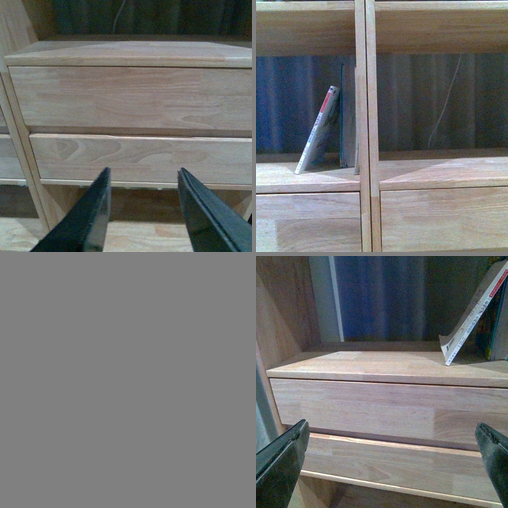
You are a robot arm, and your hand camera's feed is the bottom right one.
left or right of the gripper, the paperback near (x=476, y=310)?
right
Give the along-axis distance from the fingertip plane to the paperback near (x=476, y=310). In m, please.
0.34
